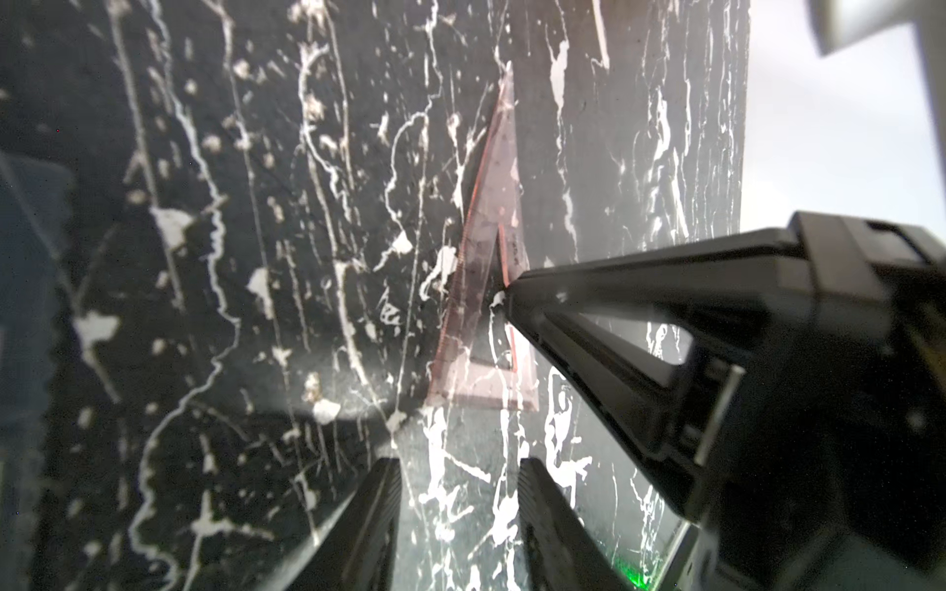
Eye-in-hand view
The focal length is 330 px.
How far must the end effector move forward until its tips are level with the reddish triangular ruler located at (x=468, y=380)? Use mm. Roughly is fine.
Answer: 33 mm
In tool terms, how much left/right and up/down until the tool tip points at the reddish triangular ruler located at (x=468, y=380)? Use mm. Roughly is fine.
Answer: 2 mm right and 4 mm up
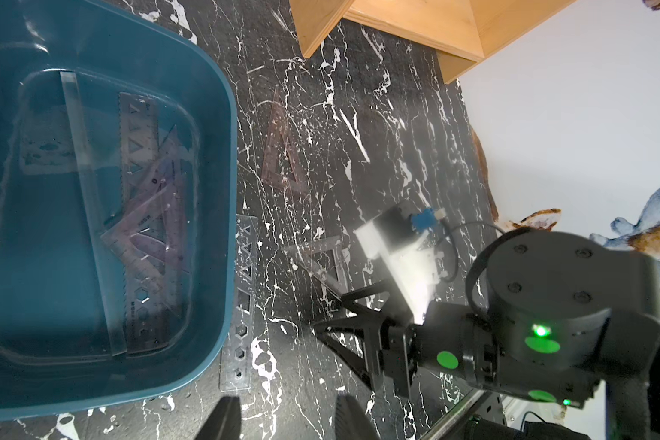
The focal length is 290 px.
How far must the end effector move forward until its tips are level with the reddish triangle ruler located at (x=281, y=142)? Use mm. Roughly is fine.
Answer: 295 mm
In tool terms, how much left/right and up/down until the tool tip points at the reddish triangle ruler located at (x=281, y=142)? Use mm. Roughly is fine.
Answer: 10 mm left and 39 mm up
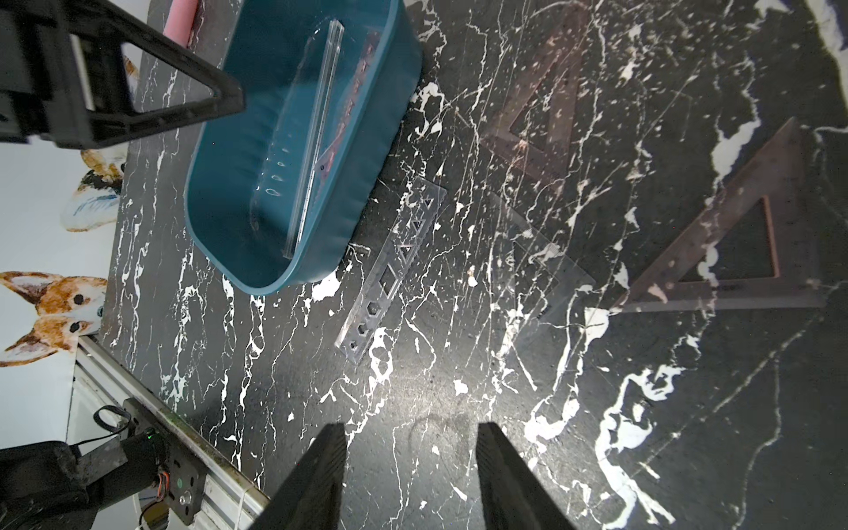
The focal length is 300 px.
How far must the end effector move forward until its tips are level with the reddish triangular ruler located at (x=558, y=54)? Use mm. Roughly is fine.
Answer: 178 mm
In tool terms, how much left/right and up/down until the tool tip points at the reddish triangular ruler located at (x=558, y=54)? Use mm. Roughly is fine.
Answer: 92 mm right and 119 mm up
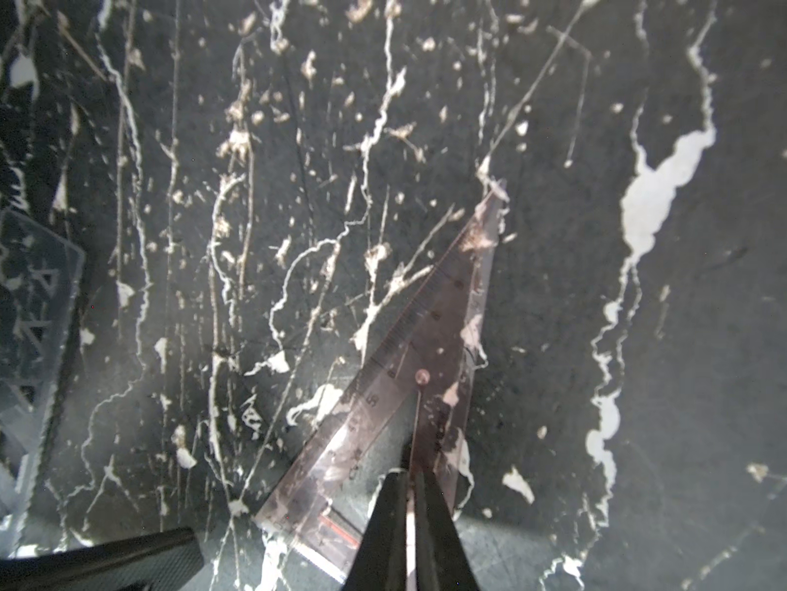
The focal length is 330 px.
How far must the end effector move forward until its tips are level with the thin ruler located at (x=422, y=362)? Use mm. Roughly is fine.
Answer: 9 mm
In tool terms, how much left/right and up/down until the tool tip points at the thin ruler located at (x=422, y=362)? Use mm. Roughly is fine.
Answer: 3 mm left and 35 mm up
